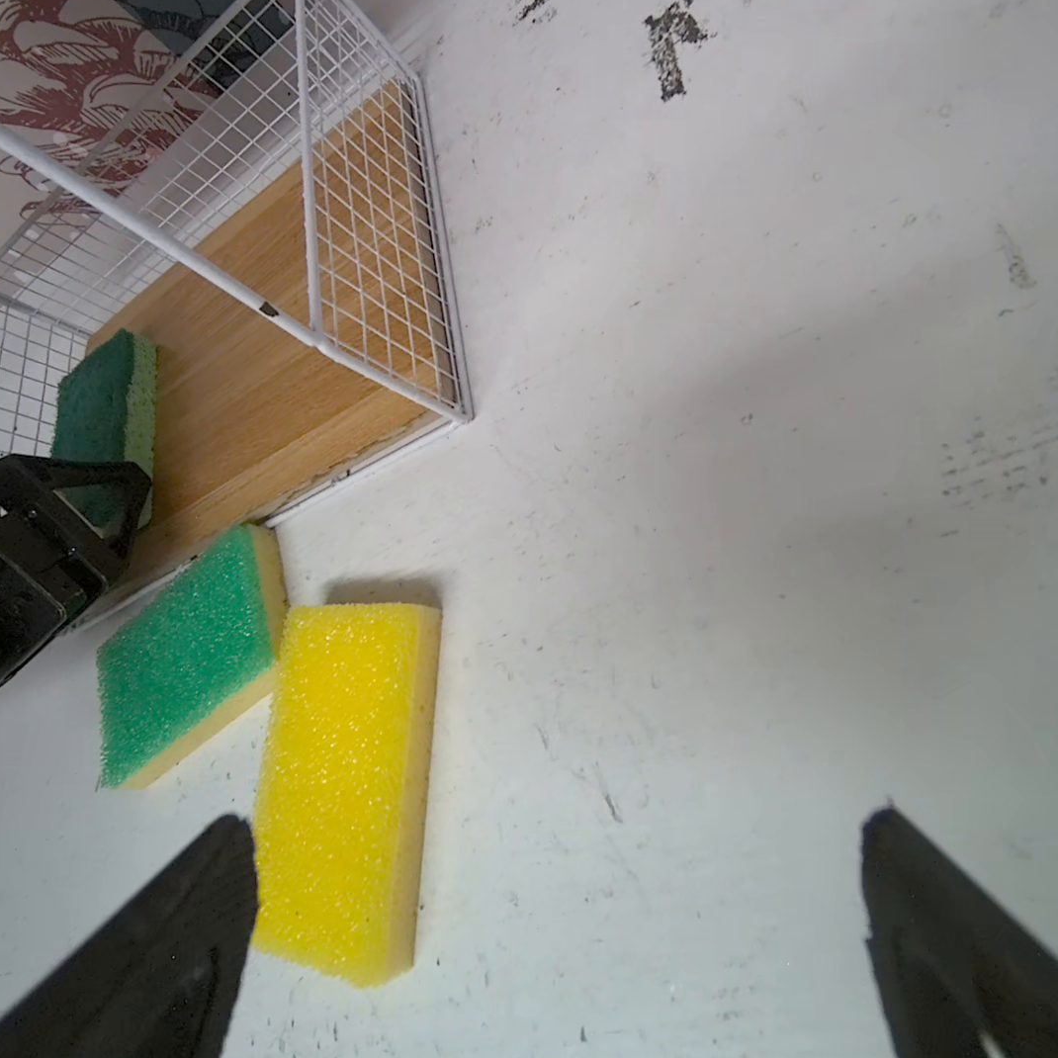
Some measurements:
Dragging a cursor across the photo from the left edge to the right edge, which would it pass first, the green sponge at (187,661) or the yellow sponge at (352,710)? Return JSON.
Answer:
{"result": "the green sponge"}
A curtain drawn across the picture starting from the left side would cover which first, the green sponge at (187,661) or the yellow sponge at (352,710)? Return JSON.
Answer:
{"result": "the green sponge"}
